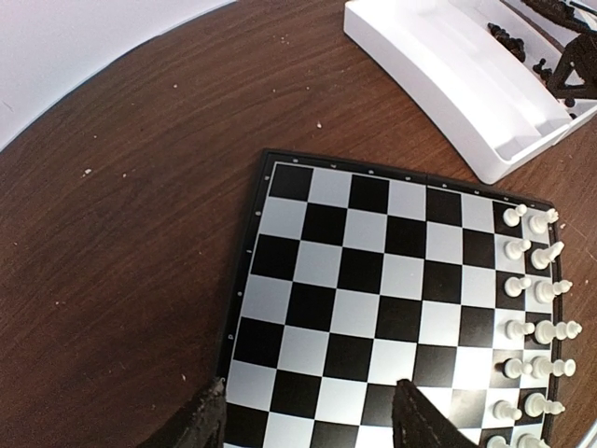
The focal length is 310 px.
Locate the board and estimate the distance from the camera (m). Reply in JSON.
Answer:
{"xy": [364, 272], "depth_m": 0.224}

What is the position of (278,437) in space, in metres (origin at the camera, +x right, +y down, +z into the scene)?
(-0.019, 0.140, 0.185)

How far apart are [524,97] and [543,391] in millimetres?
335

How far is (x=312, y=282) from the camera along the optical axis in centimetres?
22.2

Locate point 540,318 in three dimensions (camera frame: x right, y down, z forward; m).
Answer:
(0.195, 0.071, 0.205)

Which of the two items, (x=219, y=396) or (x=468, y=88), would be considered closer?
(x=219, y=396)

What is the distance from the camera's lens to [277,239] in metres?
0.234

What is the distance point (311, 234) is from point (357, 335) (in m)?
0.081

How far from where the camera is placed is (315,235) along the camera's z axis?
0.770 feet

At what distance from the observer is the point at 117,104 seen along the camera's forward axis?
31.4 centimetres

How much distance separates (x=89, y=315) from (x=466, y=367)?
0.316m

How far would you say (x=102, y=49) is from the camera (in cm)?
34.0

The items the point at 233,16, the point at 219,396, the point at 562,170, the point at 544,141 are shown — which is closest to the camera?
the point at 219,396

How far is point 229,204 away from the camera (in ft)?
0.862

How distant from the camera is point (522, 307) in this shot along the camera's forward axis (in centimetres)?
21.0

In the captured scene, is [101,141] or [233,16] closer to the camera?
[101,141]

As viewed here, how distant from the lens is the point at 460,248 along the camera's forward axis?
9.00 inches

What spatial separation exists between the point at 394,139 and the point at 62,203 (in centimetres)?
35.2
